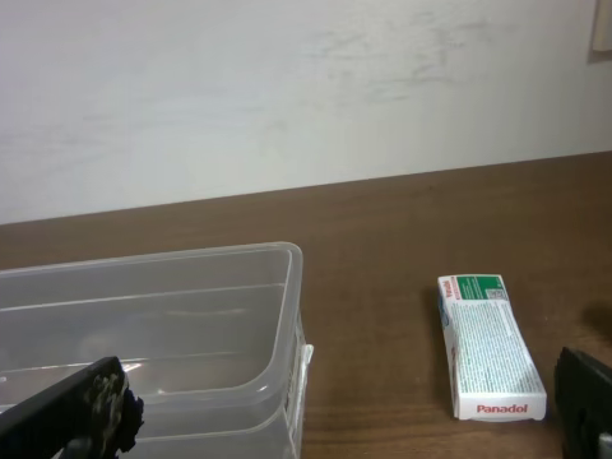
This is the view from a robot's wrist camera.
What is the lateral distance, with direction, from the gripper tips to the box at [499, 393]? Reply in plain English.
About 105 mm right, I think.
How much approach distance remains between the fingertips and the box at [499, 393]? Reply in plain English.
I'd say 113 mm.
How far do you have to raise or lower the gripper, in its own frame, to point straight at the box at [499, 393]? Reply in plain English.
Roughly 123 mm down.
